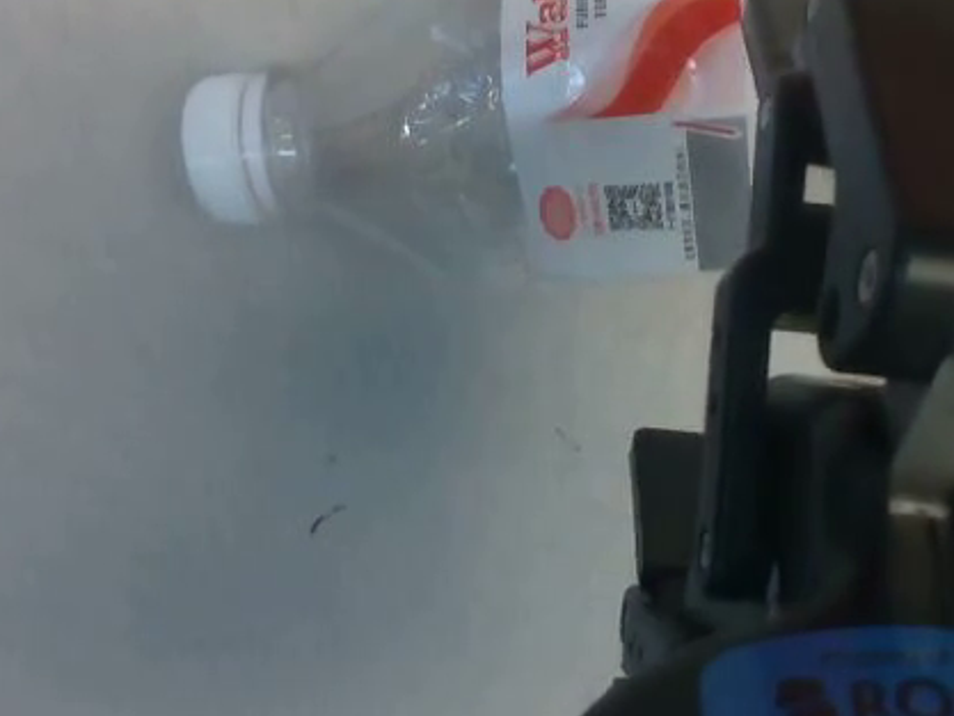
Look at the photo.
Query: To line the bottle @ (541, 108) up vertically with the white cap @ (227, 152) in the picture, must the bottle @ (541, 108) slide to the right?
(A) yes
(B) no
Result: B
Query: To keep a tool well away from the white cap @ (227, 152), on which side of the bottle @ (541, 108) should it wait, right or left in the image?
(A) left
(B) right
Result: B
